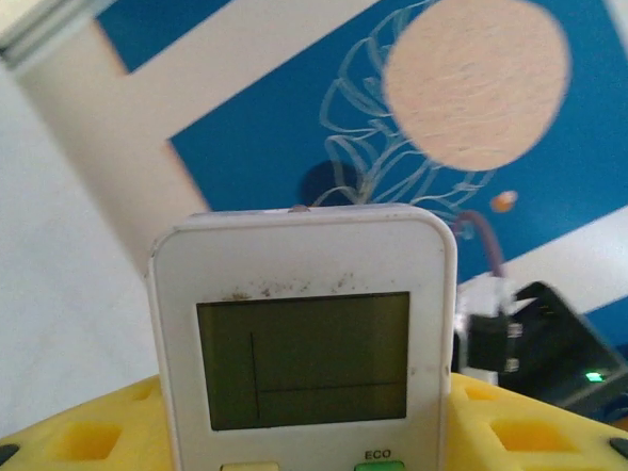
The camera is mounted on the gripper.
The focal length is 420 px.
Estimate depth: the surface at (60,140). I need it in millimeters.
670 mm
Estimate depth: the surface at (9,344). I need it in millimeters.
401 mm
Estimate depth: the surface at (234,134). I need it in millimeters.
638 mm
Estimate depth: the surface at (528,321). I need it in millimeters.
231 mm
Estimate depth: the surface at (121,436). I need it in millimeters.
66 mm
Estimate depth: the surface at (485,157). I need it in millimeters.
603 mm
